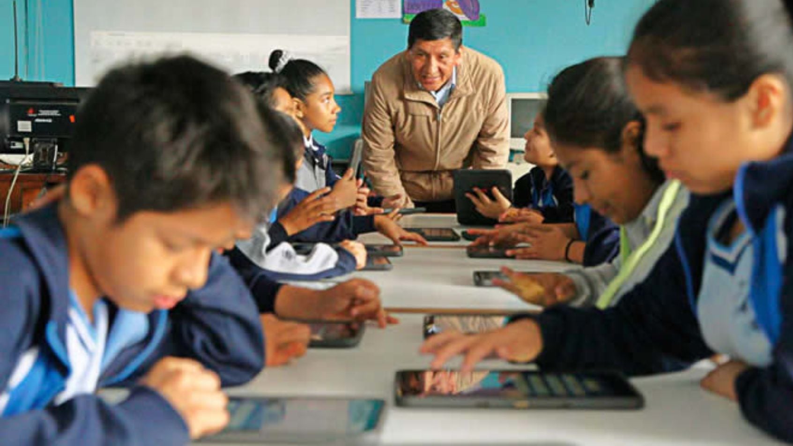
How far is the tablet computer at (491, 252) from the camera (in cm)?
165.8
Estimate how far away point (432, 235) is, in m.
1.93
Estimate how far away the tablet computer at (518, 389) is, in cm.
73.2
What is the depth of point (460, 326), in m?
1.00
